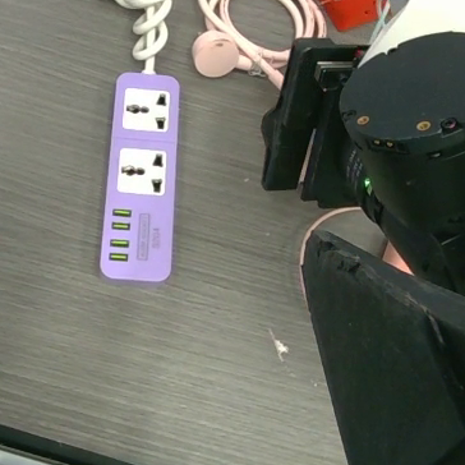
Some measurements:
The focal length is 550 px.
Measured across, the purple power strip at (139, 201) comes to 4.8 cm.
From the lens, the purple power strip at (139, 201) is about 39.2 cm away.
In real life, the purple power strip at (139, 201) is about 15.6 cm long.
